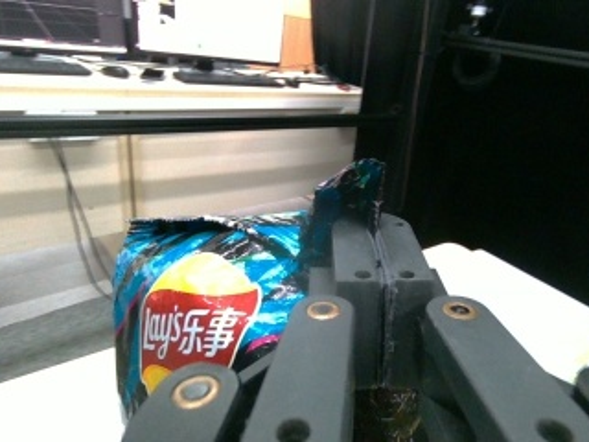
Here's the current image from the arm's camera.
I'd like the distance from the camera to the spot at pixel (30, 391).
The depth is 37.9cm.
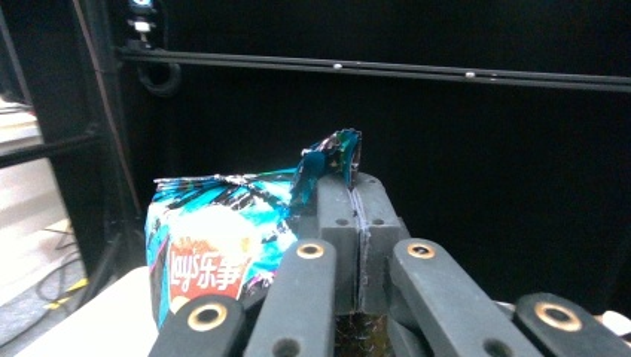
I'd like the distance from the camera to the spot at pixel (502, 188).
The depth is 115.4cm.
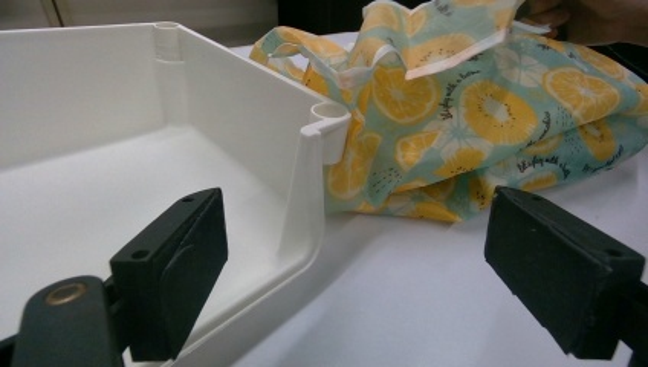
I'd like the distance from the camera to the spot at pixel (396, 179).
The depth is 19.2cm.
